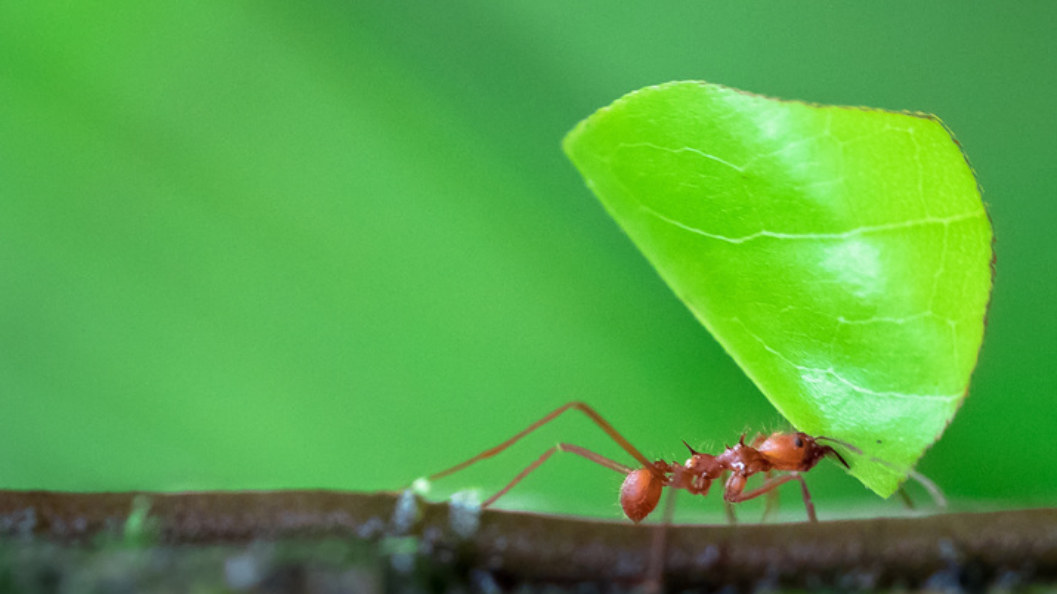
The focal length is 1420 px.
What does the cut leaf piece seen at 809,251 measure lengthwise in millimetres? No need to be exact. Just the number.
17
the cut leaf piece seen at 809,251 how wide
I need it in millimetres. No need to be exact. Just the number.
12
